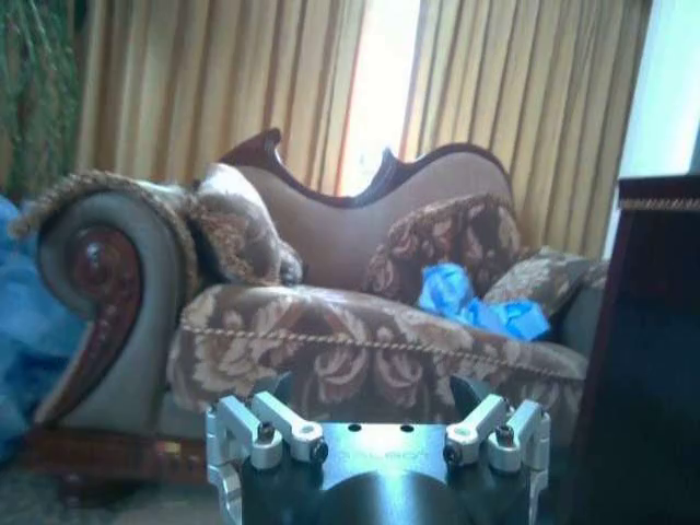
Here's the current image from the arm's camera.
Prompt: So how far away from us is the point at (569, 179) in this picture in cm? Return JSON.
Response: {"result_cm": 290}

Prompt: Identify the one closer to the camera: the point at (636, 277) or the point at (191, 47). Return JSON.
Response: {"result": "point at (636, 277)"}

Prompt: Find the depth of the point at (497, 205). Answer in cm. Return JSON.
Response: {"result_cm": 179}

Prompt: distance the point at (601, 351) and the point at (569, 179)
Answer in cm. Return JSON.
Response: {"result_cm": 262}

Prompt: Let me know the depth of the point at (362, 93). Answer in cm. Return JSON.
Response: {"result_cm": 239}

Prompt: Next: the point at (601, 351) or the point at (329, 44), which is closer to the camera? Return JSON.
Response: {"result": "point at (601, 351)"}

